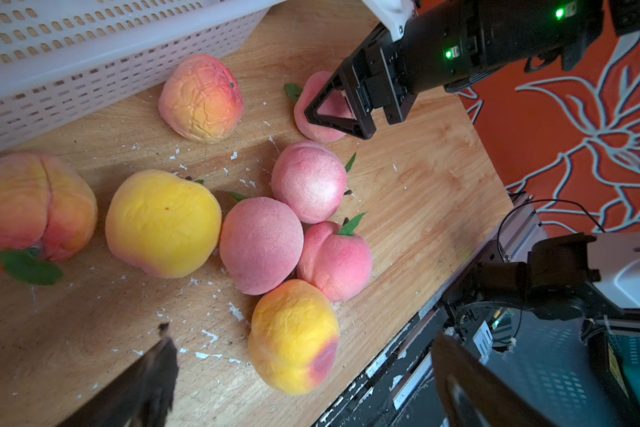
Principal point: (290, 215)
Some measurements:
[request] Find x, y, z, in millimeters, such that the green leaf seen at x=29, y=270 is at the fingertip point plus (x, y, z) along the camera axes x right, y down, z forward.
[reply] (-170, -15, 60)
